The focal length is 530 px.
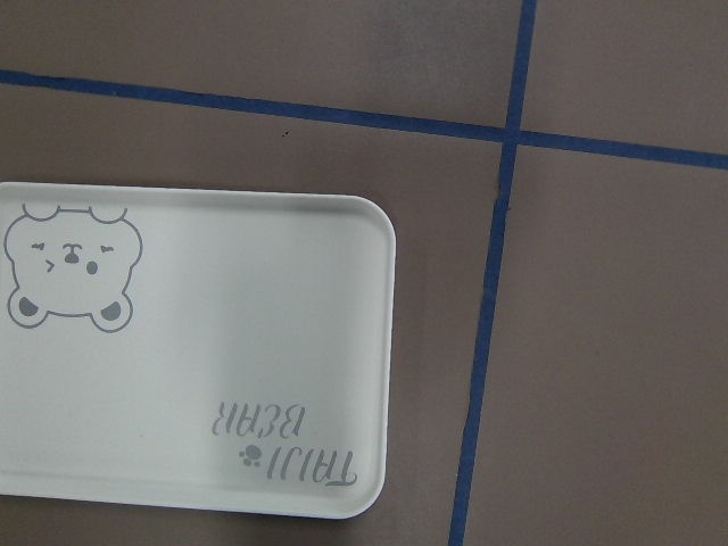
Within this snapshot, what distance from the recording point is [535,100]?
37.3cm

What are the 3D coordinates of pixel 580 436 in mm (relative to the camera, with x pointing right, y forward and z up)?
(151, 368, -116)

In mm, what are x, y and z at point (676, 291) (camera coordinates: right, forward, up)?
(217, 367, -14)

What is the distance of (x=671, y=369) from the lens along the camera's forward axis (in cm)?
36.6

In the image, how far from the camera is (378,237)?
37.2cm

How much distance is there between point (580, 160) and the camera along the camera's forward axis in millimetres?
371

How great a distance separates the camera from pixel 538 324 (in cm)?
37.0

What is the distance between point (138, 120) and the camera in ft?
1.262

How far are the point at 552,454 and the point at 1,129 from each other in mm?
465

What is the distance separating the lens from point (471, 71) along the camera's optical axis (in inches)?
14.76

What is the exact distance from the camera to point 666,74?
36.9cm

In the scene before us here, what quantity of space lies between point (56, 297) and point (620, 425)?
414 mm

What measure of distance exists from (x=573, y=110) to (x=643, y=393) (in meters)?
0.204

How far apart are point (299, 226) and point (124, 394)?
17.6cm

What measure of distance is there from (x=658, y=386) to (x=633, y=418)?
0.093 feet

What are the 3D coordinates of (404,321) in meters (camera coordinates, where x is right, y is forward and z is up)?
(0.028, 0.373, -0.036)

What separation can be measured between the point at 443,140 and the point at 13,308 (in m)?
0.336

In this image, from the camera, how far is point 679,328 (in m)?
0.366
